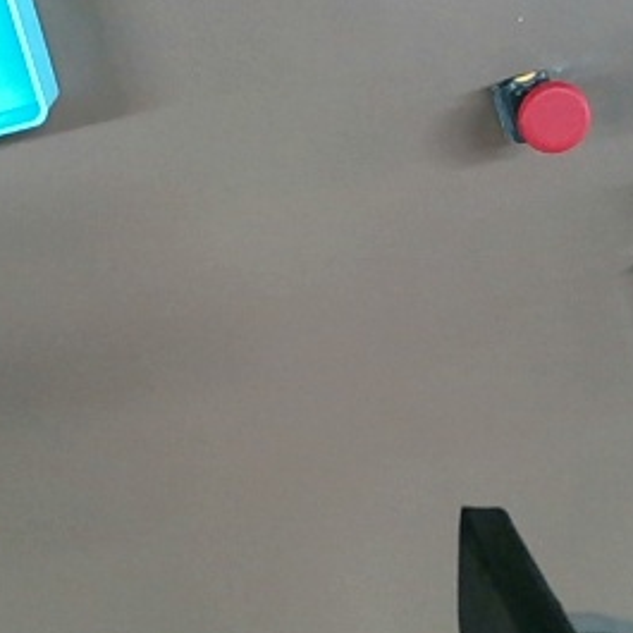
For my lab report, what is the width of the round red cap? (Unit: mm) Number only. 40
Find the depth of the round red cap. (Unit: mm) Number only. 497
